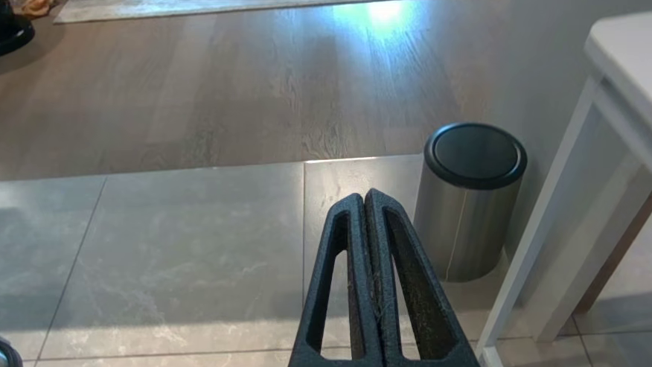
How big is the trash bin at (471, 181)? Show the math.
Actual size ~ 36.3 cm
Edges: (457, 281), (480, 123)
Size in the image = sqrt((480 - 457)**2 + (281 - 123)**2) = 160 px
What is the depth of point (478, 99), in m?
1.565
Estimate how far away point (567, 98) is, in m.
0.794
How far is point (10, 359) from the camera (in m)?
1.034
